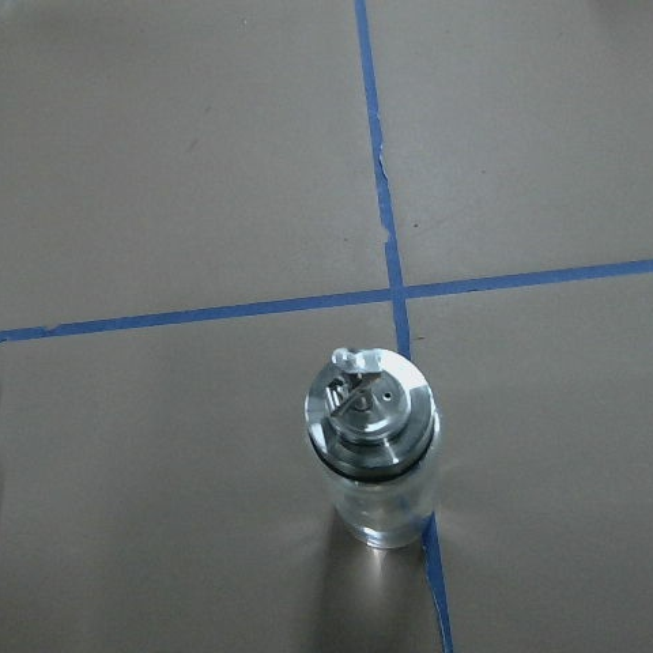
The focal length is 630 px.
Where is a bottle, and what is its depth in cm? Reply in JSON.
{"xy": [372, 418], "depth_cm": 23.8}
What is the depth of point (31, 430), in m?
0.438
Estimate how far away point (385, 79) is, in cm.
55.4
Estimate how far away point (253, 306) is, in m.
0.465
